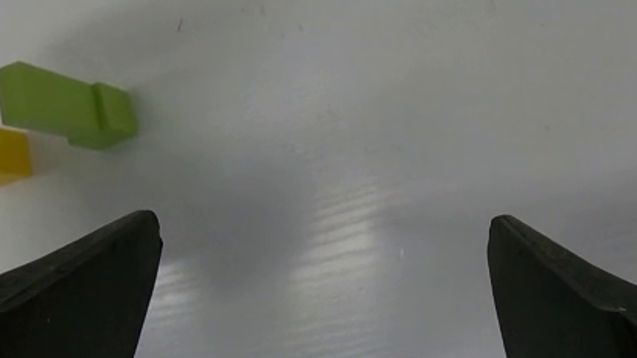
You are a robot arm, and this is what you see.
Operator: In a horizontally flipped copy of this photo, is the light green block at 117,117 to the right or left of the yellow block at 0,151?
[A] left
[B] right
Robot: A
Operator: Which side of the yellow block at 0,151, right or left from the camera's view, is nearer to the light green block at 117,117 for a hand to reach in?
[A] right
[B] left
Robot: A
